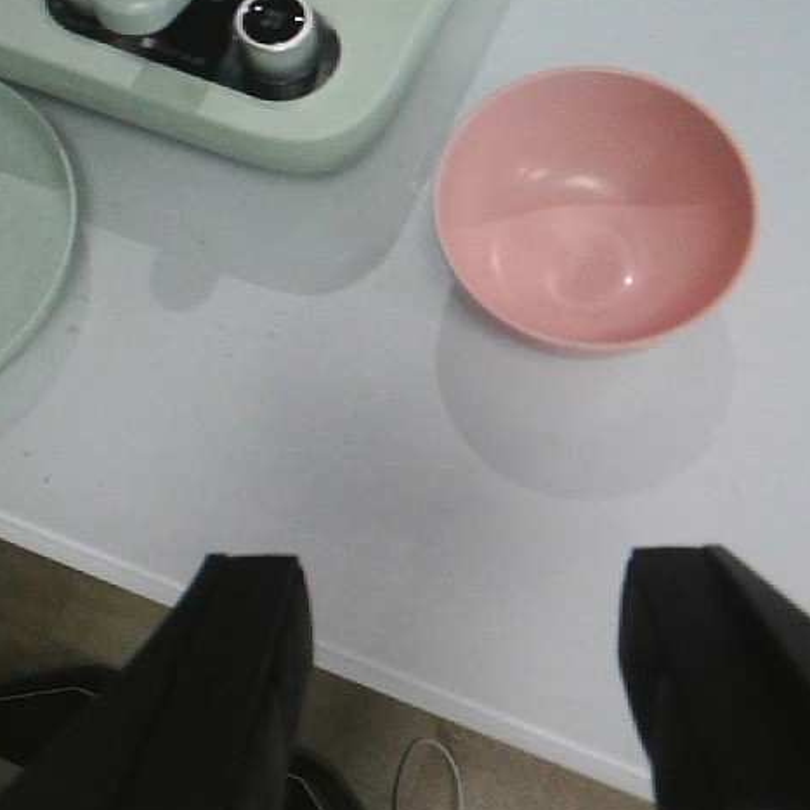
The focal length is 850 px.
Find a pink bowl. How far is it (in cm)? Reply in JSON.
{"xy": [595, 200], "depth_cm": 40.3}
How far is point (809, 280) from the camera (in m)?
0.408
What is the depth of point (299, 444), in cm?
37.6
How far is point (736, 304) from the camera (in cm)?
40.3
